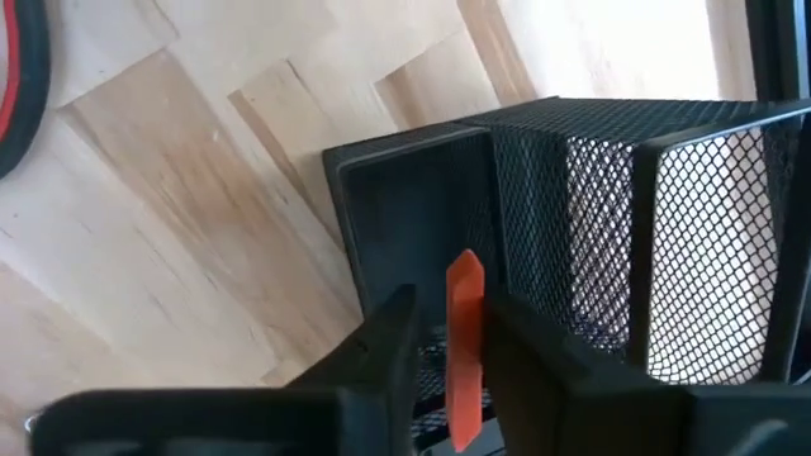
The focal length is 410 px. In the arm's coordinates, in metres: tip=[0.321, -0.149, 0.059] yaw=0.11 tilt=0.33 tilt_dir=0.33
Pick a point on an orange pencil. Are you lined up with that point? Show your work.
Orange pencil: at (463, 342)
Where the gripper would land: (389, 228)
Offset right in the image ≈ -0.005 m, ignoring height (the point only appears right of the landing spot because of the viewpoint)
Offset up in the image ≈ -0.003 m
Image right, in the arm's axes = (cos(yaw), sin(yaw)) = (cos(0.11), sin(0.11)) = (0.994, 0.110)
Image up, in the arm's axes = (-sin(yaw), cos(yaw)) = (-0.110, 0.994)
Move = offset right · image right + offset up · image up = -0.005 · (0.994, 0.110) + (-0.003) · (-0.110, 0.994) = (-0.005, -0.004) m
Target = tip + move = (0.321, -0.149) + (-0.005, -0.004) = (0.316, -0.153) m
Length of the move = √((-0.005)² + (-0.004)²) = 0.006 m
Lined up (within 0.02 m)? 0.006 < 0.02, so yes
